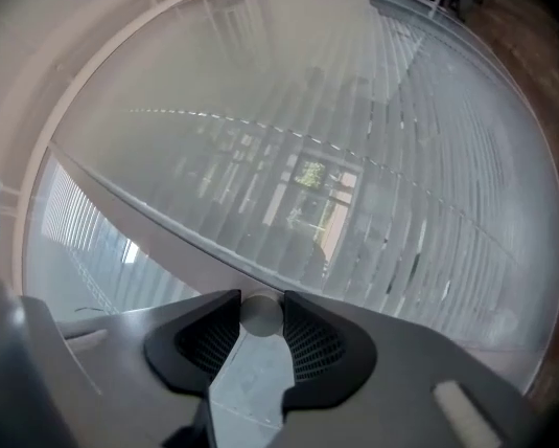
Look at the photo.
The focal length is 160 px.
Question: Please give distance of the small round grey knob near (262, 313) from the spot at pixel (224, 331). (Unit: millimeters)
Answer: about 30 mm

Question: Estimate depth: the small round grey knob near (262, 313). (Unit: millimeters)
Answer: about 102 mm

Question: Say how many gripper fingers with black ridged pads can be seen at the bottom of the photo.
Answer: There are two gripper fingers with black ridged pads.

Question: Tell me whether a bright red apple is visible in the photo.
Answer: No, there isn't one.

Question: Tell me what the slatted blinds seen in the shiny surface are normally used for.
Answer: They are normally used to control how much light comes through a window and to give privacy.

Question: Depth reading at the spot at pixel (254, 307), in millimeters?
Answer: about 102 mm

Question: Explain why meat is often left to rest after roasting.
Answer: Resting lets the juices settle back through the meat, so less of them run out when it is cut.

